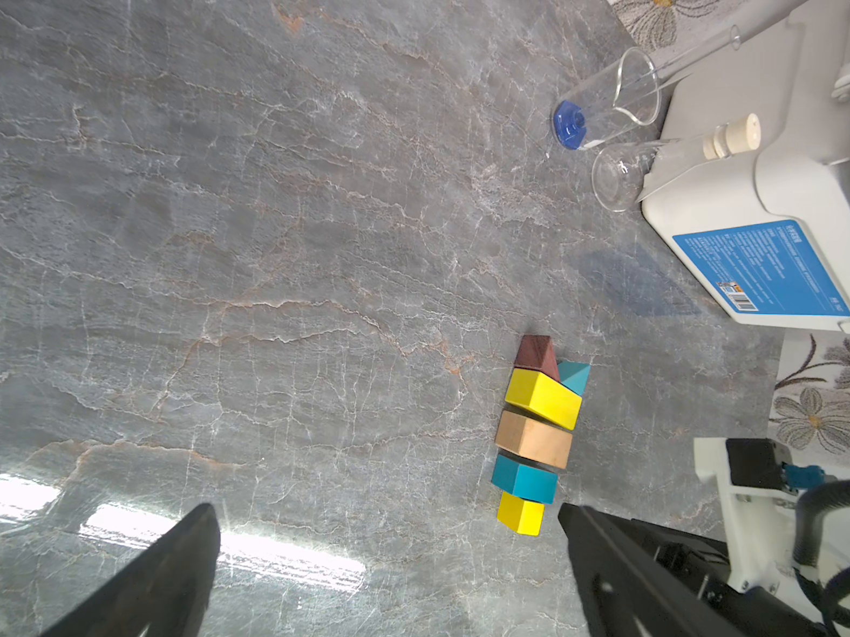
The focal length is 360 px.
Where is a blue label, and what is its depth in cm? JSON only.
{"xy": [759, 261], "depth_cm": 38.8}
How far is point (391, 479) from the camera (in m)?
0.269
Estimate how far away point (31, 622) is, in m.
0.179
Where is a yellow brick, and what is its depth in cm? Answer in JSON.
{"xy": [536, 392], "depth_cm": 29.7}
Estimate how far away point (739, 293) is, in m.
0.446
